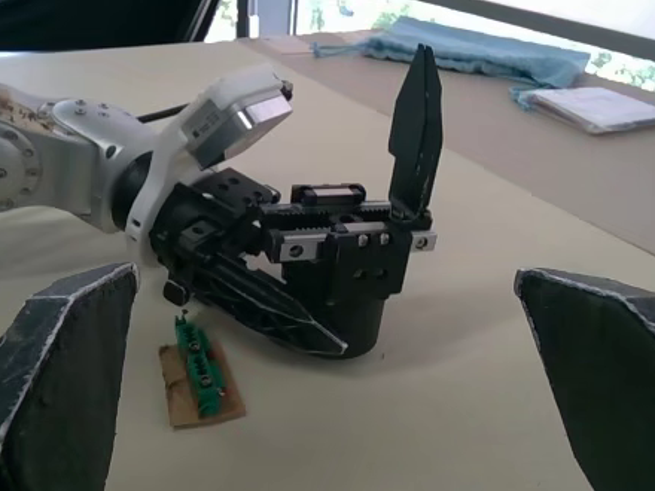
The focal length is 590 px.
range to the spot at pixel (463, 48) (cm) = 74
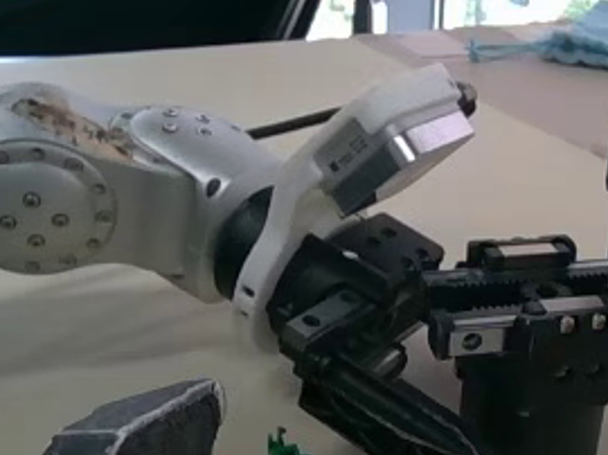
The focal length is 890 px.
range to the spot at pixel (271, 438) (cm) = 27
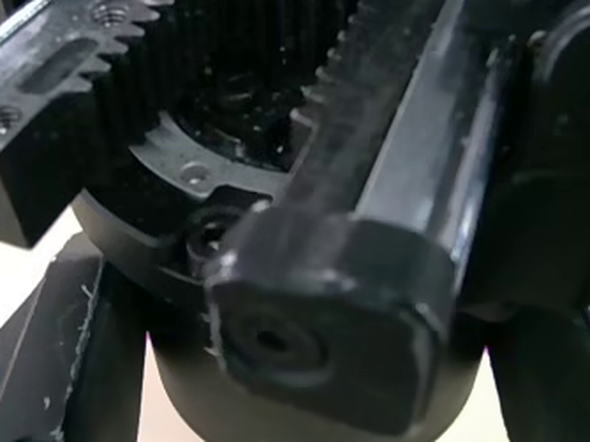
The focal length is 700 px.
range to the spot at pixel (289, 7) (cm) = 7
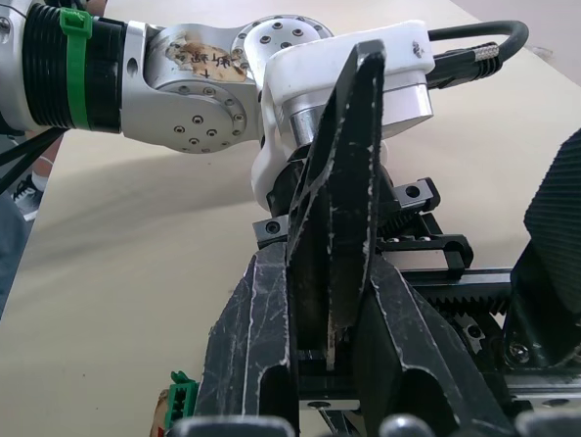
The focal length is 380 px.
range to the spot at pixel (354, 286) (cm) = 7
